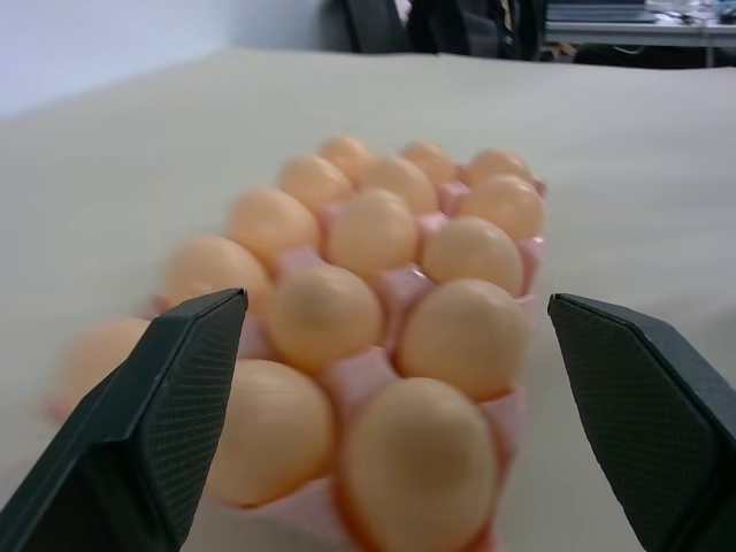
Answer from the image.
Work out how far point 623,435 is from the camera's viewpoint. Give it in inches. It's roughly 2.9 inches from the lens.
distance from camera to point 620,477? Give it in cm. Estimated at 7.5 centimetres.
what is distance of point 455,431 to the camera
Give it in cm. It's about 10.7 centimetres away.
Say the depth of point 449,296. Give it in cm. Looks like 14.5 centimetres.
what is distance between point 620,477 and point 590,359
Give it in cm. Approximately 2.1 centimetres.
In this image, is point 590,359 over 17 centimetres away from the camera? no
